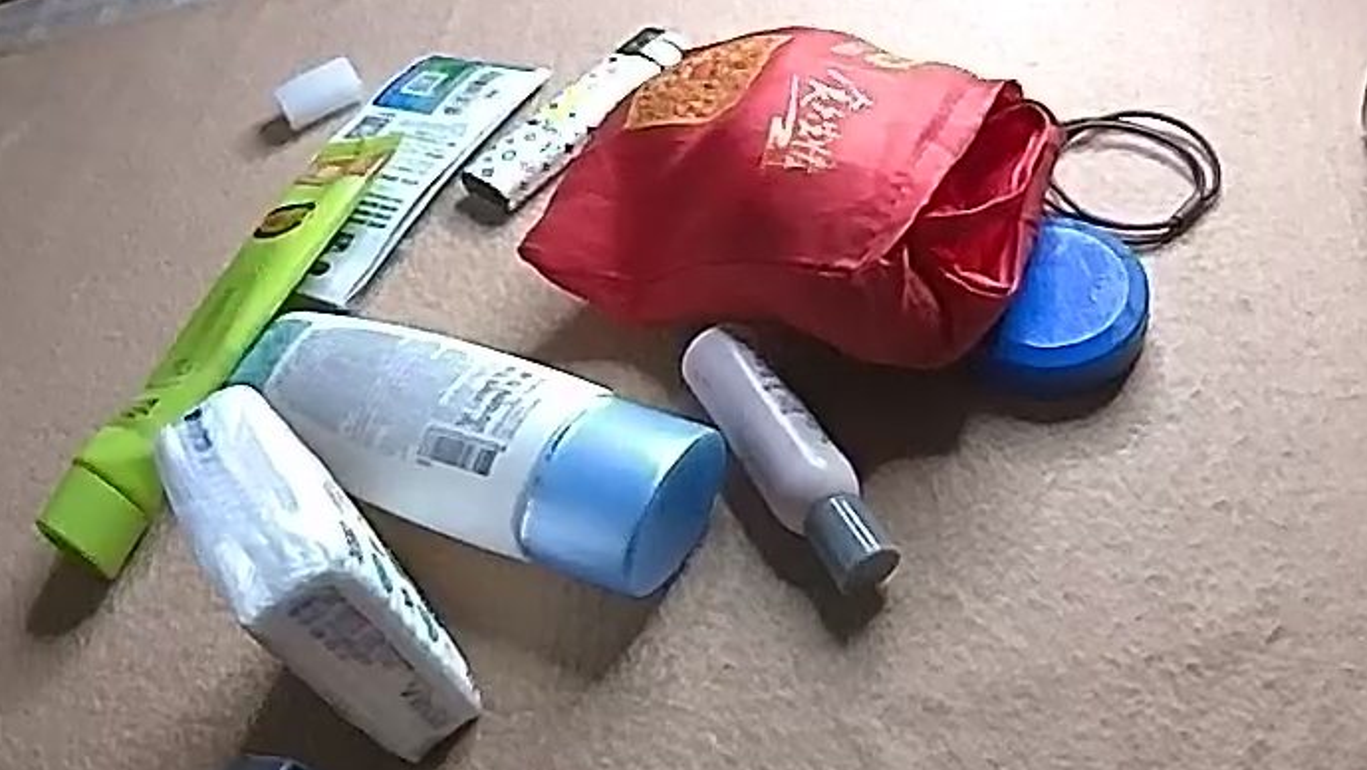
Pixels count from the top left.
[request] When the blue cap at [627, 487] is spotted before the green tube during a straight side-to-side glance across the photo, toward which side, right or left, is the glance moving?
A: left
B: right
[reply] A: left
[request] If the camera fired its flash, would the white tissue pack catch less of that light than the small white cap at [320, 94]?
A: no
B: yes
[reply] A: no
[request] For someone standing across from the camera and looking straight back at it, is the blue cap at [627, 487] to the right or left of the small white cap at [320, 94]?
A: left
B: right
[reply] A: left
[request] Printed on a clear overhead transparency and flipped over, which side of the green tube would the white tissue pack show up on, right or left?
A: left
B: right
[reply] A: left
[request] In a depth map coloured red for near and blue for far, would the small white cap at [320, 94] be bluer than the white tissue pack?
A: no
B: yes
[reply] B: yes
